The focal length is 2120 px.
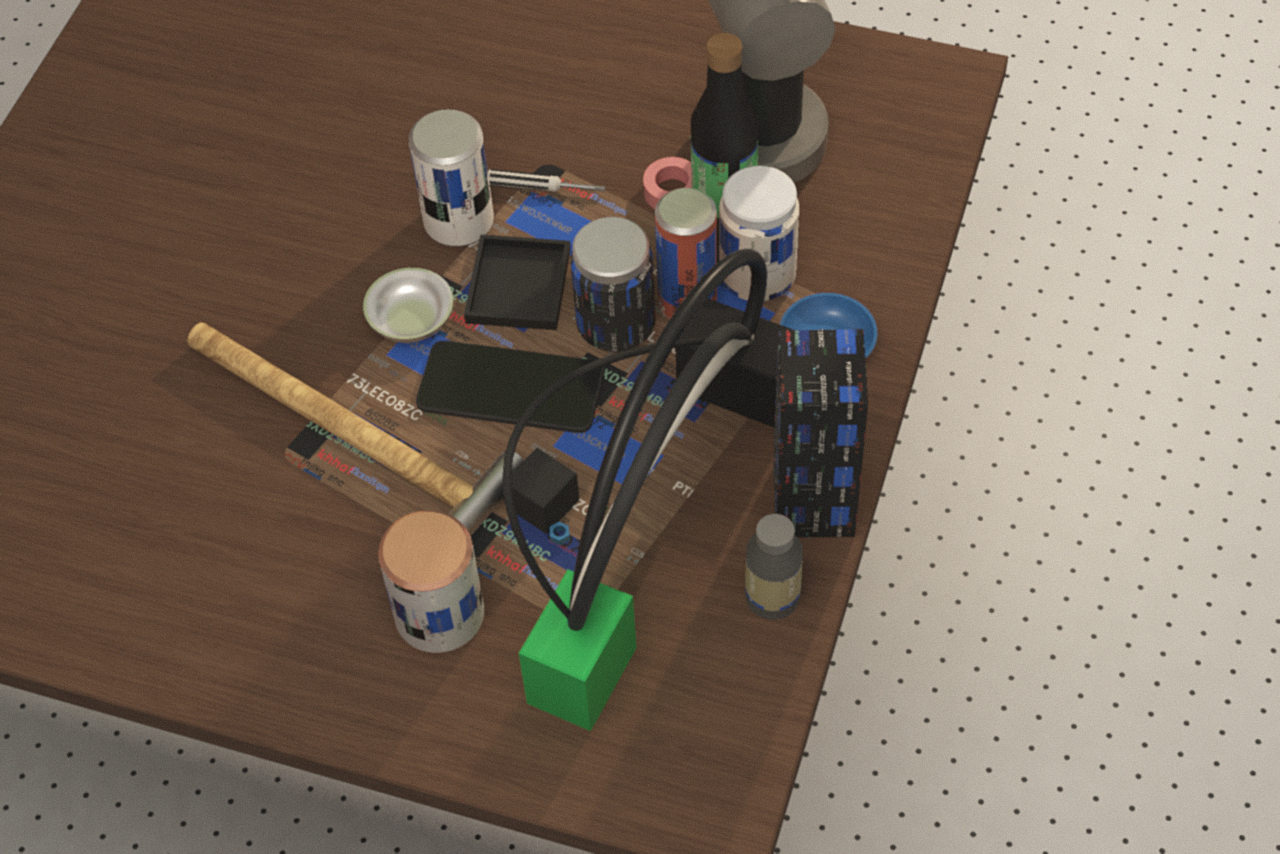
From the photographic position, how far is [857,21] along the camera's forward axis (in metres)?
3.025

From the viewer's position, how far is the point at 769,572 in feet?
5.520

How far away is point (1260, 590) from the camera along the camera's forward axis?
2.484 m

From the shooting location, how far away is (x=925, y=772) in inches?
93.18

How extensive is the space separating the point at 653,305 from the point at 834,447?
0.283m

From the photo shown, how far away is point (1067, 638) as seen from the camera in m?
2.456

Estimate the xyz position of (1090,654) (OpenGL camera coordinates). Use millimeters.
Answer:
(520, -263, -2443)

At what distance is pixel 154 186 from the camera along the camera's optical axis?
2.031m

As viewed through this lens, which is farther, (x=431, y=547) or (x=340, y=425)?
(x=340, y=425)

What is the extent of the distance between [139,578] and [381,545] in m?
0.249

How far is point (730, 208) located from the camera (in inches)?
72.50

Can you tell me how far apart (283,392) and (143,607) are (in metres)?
0.227

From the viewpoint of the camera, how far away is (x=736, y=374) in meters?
1.809

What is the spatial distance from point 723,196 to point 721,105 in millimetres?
79

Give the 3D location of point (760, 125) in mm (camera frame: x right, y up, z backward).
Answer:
(112, 280, -1965)

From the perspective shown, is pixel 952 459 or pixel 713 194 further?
pixel 952 459

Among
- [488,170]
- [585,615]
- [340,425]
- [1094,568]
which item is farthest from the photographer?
[1094,568]

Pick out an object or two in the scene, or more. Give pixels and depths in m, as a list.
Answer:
- can [432, 581]: 1.647 m
- hammer [359, 430]: 1.832 m
